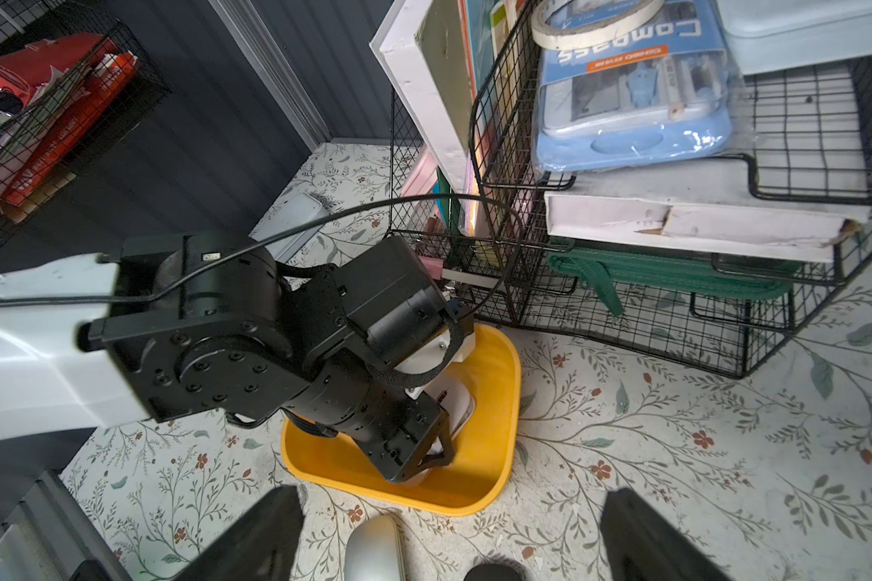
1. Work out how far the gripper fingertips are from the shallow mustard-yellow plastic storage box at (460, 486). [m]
around 0.262 m
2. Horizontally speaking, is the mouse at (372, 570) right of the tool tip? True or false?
false
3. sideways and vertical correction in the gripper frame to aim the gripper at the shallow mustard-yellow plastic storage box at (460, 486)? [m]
0.002 m to the right; 0.204 m down
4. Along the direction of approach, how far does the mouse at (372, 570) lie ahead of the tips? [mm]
around 128 mm
